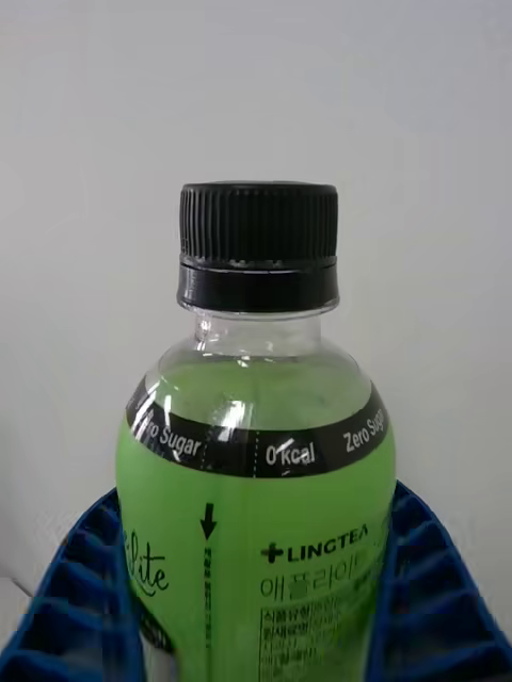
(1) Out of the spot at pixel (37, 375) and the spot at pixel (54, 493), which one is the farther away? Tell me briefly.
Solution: My answer is the spot at pixel (54, 493).
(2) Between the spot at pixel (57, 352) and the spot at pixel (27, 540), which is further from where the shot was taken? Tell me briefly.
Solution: My answer is the spot at pixel (27, 540).
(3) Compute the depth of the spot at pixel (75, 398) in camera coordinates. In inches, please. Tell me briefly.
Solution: 15.0 inches, roughly.
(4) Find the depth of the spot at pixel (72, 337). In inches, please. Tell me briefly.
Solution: It's about 14.1 inches away.
